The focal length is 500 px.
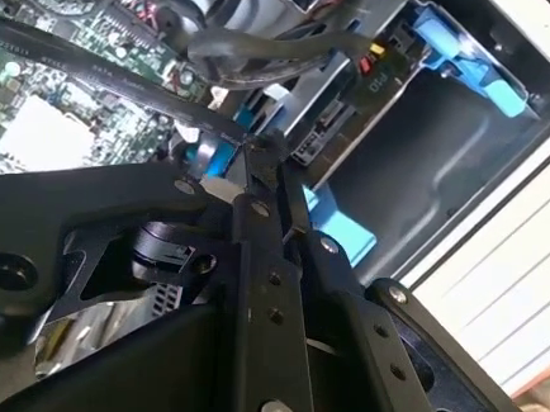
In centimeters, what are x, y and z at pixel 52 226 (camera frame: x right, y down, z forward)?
(-3.6, 0.3, 7.8)

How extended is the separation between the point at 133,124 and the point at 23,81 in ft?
0.227

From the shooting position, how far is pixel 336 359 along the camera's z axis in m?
0.090

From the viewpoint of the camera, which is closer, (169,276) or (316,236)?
(169,276)

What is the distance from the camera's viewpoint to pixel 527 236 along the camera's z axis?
388mm

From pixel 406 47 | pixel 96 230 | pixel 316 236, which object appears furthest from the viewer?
pixel 406 47

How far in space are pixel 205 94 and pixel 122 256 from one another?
0.213 meters

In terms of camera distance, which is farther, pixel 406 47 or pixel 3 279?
pixel 406 47

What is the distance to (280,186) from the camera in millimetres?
145

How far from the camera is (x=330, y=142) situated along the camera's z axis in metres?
0.188

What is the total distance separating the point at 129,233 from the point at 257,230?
2.9 centimetres

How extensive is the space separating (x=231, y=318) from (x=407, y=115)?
0.216 metres

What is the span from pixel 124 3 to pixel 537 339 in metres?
0.416

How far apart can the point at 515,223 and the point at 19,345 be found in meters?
0.381

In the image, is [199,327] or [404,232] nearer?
[199,327]

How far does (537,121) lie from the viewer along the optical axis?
0.186 meters

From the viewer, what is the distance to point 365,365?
0.271 ft

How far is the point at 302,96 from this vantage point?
0.660 feet

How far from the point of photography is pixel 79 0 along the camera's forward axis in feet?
0.900

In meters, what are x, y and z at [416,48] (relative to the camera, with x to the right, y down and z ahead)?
(0.049, -0.054, 0.175)

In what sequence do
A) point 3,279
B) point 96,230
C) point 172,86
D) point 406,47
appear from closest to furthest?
point 3,279 → point 96,230 → point 406,47 → point 172,86

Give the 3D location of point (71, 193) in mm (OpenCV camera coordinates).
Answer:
(-36, -2, 87)

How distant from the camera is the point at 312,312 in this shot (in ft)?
0.353
